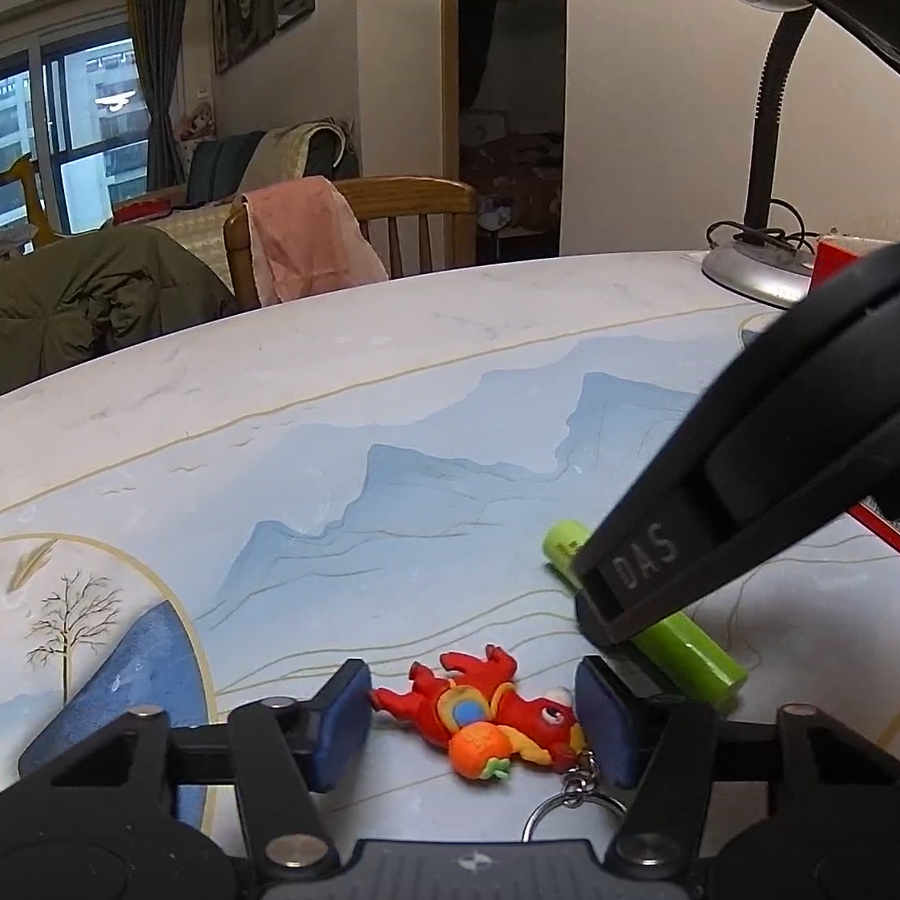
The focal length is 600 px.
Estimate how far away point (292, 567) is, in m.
0.20
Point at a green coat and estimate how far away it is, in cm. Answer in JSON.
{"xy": [94, 294], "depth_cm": 82.0}
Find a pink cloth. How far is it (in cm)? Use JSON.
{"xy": [308, 244], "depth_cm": 86.7}
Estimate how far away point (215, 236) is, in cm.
146.6
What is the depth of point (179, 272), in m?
0.85
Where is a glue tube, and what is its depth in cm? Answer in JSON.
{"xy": [695, 663], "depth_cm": 15.3}
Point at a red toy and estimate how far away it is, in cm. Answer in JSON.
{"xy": [477, 688], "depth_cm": 14.8}
